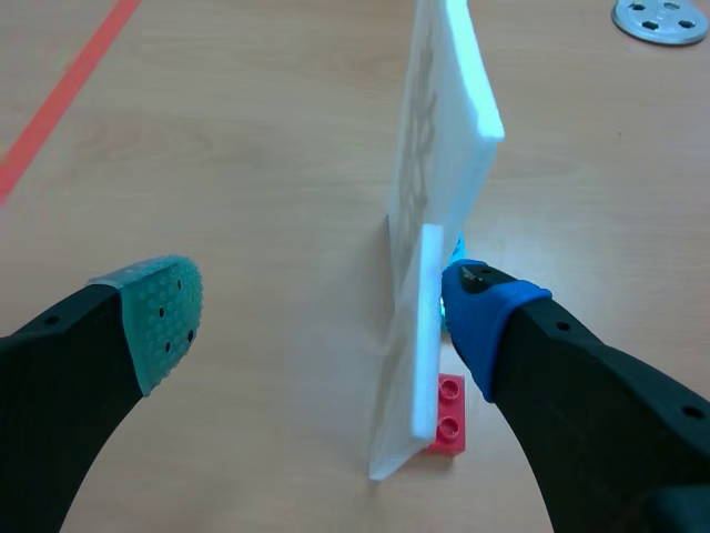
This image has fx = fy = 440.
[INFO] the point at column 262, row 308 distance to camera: 23.9 centimeters
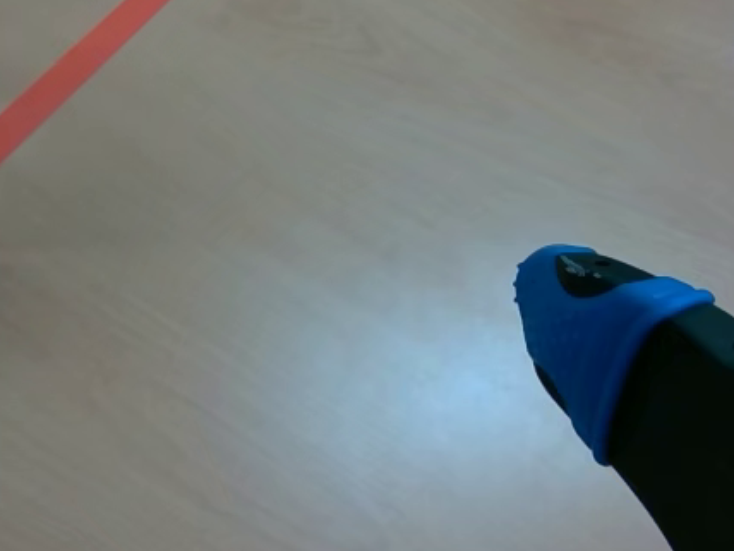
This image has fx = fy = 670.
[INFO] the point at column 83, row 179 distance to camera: 31.9 centimeters
